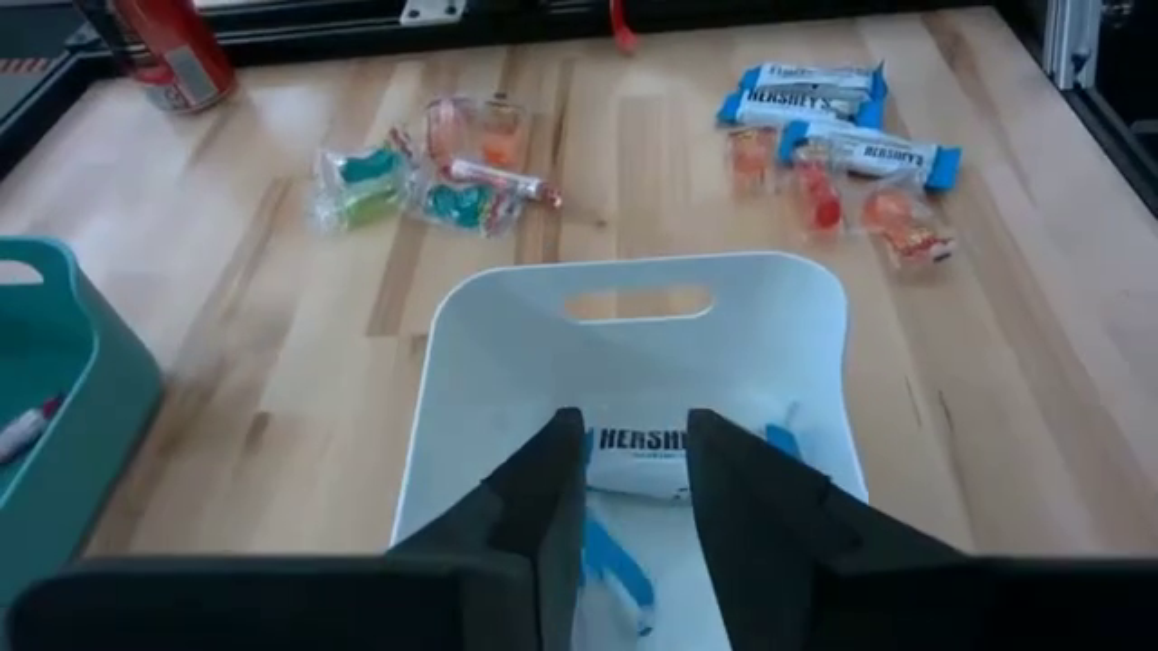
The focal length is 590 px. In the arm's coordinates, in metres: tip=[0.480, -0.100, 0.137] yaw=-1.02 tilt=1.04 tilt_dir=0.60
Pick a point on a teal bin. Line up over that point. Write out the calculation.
Teal bin: at (46, 364)
Spot straight below the gripper: (641, 608)
Offset right in the picture ≈ -0.304 m
Offset up in the picture ≈ 0.124 m
Picture right, in the arm's axes = (cos(yaw), sin(yaw)) = (cos(-1.02), sin(-1.02)) = (0.523, -0.852)
Picture up, in the arm's axes = (-sin(yaw), cos(yaw)) = (0.852, 0.523)
Move = offset right × picture right + offset up × picture up = -0.304 × (0.523, -0.852) + 0.124 × (0.852, 0.523) = (-0.053, 0.324) m
New position = tip + move = (0.480, -0.100) + (-0.053, 0.324) = (0.427, 0.224) m
Distance to move = √((-0.053)² + 0.324²) = 0.328 m
Lined up before the move (within 0.02 m)? 0.328 ≥ 0.02, so no
